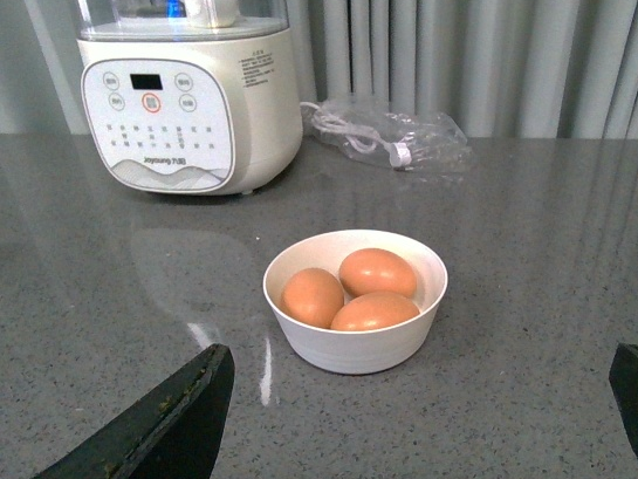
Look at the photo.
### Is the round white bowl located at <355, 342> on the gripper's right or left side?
Pretty sure it's left.

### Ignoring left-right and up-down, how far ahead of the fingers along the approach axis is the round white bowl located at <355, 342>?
About 125 millimetres, forward only.

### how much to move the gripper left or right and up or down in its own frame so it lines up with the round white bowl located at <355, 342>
Go 20 millimetres left and 104 millimetres down.

